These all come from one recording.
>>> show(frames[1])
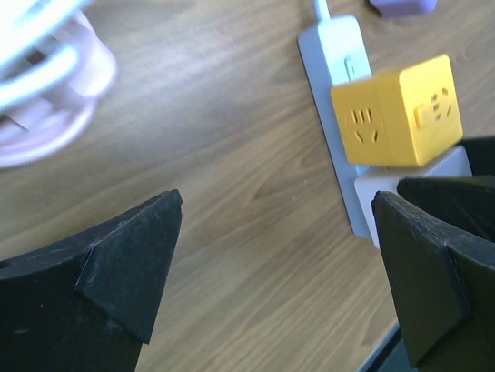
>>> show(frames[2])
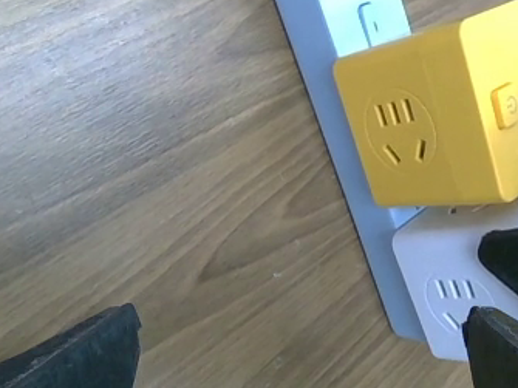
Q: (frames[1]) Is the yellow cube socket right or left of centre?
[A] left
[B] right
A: B
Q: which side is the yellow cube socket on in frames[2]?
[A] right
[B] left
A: A
